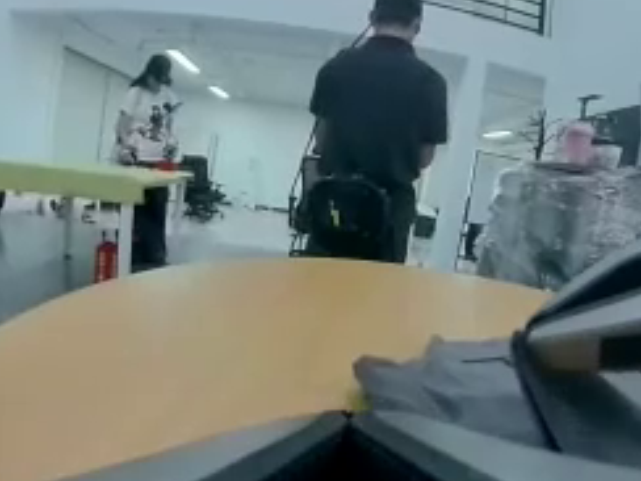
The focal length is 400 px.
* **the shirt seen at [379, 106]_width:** 44 cm
